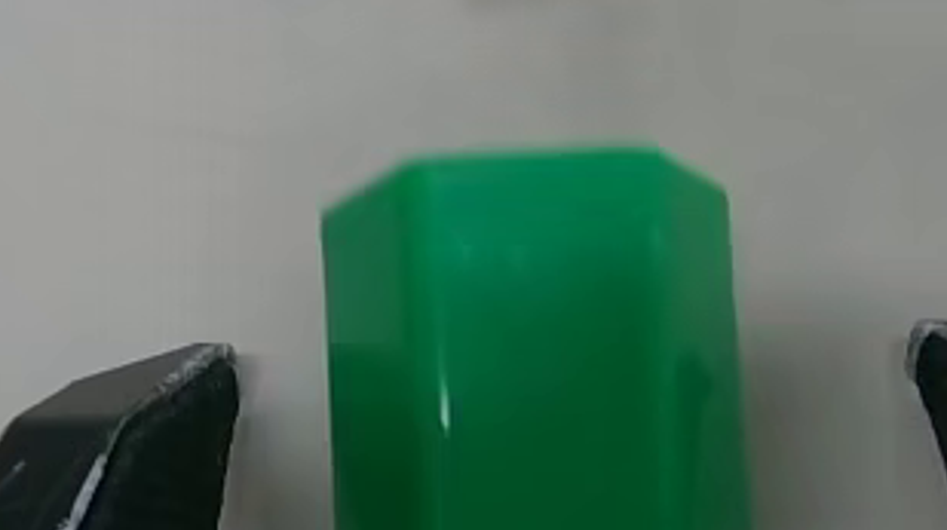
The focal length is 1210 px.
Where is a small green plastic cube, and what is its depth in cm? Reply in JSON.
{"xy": [537, 359], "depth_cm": 8.1}
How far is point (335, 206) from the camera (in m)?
0.10
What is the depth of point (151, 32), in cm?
11.2
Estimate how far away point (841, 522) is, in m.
0.10
